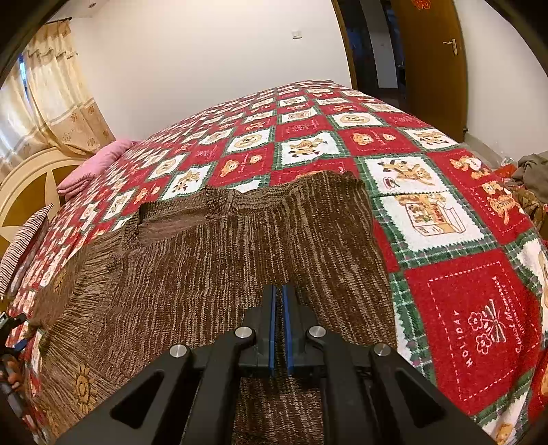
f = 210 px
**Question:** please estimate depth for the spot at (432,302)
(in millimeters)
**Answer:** About 88 mm

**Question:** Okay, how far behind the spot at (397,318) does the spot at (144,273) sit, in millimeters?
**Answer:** About 75 mm

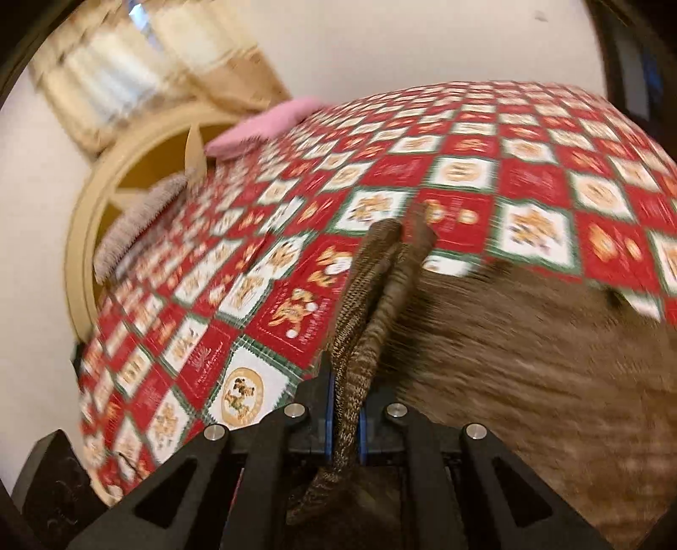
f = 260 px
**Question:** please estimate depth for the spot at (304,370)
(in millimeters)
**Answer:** About 196 mm

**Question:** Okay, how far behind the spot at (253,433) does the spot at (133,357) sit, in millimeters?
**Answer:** About 256 mm

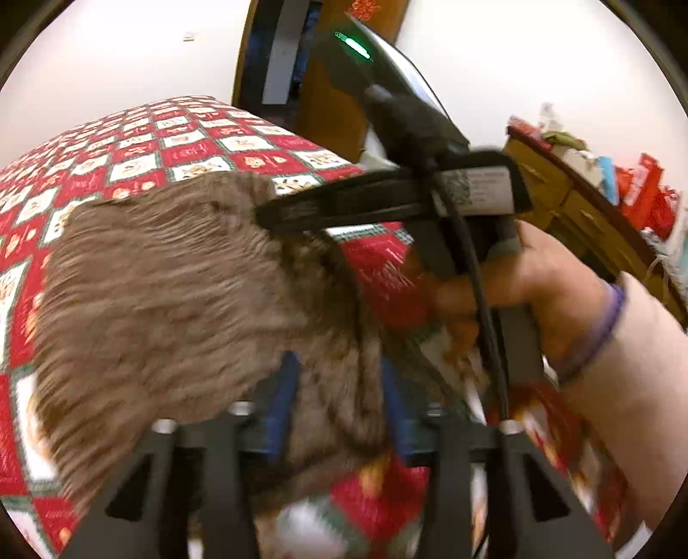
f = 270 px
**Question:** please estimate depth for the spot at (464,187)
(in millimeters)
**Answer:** About 80 mm

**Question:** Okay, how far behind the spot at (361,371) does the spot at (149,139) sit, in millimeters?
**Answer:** About 214 mm

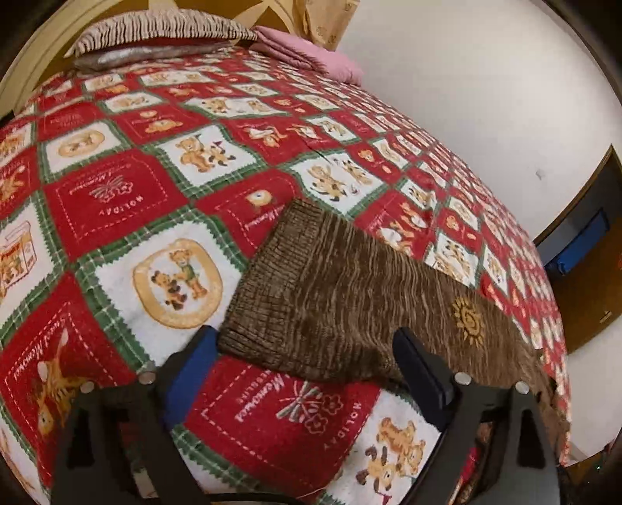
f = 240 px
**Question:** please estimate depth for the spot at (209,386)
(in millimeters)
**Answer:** About 91 mm

